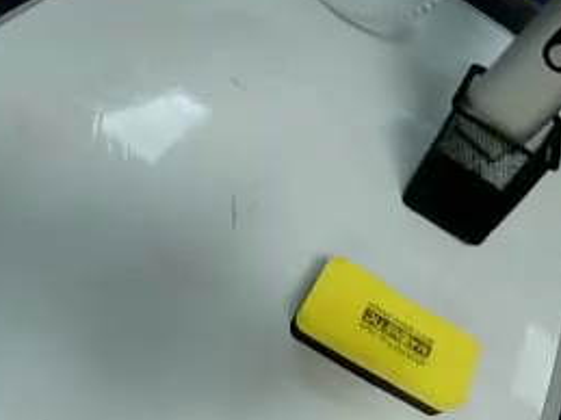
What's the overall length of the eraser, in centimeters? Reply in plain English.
It comes to about 11.9 cm.

